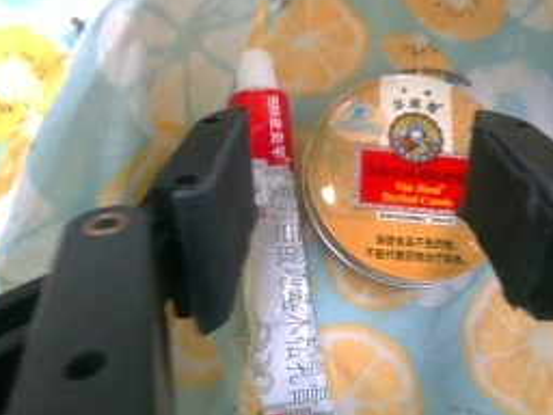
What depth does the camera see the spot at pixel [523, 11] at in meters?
About 0.189 m
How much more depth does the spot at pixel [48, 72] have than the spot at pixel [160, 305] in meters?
About 0.109 m
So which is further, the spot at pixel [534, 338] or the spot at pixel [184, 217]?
The spot at pixel [534, 338]
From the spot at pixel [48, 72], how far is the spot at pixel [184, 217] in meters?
About 0.128 m
